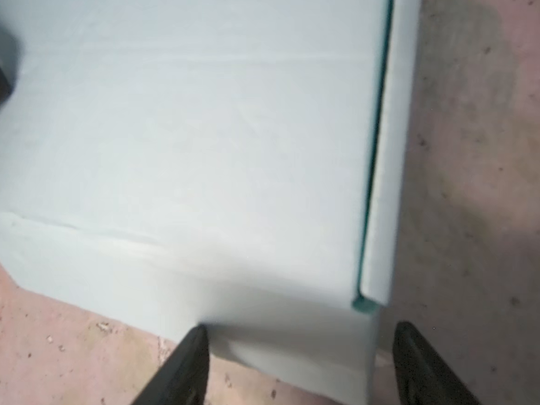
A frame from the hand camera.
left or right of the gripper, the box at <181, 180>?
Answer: Left
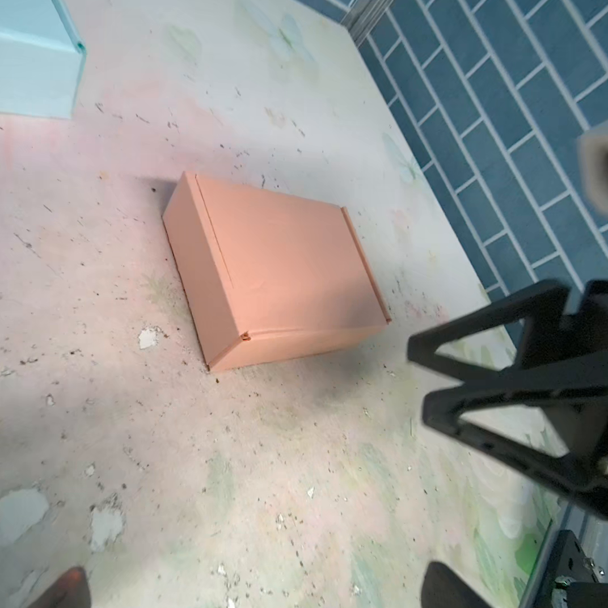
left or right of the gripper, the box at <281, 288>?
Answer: Right
